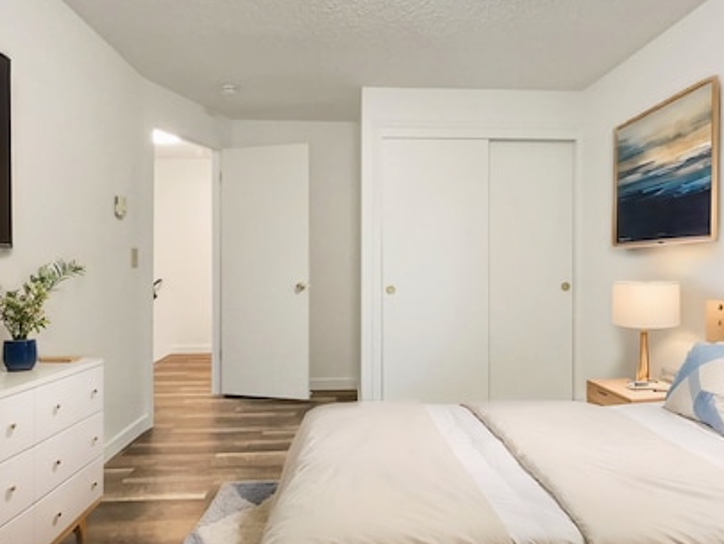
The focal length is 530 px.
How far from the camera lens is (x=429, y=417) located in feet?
6.77

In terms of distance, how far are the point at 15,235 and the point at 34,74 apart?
29.1 inches

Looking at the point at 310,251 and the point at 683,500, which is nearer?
the point at 683,500

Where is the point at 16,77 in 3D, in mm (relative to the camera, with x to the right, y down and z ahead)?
(-1453, -814, 2311)

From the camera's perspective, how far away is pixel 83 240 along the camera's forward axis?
287cm

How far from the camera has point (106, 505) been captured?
99.3 inches

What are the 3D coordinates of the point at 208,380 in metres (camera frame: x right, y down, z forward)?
(-1.55, 1.10, 5.39)

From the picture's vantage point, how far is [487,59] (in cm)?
337

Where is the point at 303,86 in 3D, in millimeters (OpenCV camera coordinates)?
(-422, -1331, 3918)

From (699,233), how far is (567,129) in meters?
1.62

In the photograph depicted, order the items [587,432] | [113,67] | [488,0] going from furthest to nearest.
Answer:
[113,67], [488,0], [587,432]

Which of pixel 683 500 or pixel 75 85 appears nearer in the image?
pixel 683 500

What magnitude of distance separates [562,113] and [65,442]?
3759 millimetres

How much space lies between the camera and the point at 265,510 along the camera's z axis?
2.40 meters

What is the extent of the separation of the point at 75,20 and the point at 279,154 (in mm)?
2022

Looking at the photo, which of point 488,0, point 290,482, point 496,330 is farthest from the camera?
point 496,330

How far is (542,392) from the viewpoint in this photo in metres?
3.99

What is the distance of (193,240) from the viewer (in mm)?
6954

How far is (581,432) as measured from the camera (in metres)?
1.82

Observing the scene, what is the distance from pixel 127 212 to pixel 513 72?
106 inches

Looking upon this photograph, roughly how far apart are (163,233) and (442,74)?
4573 millimetres

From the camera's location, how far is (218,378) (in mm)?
4692

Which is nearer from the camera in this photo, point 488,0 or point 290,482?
point 290,482
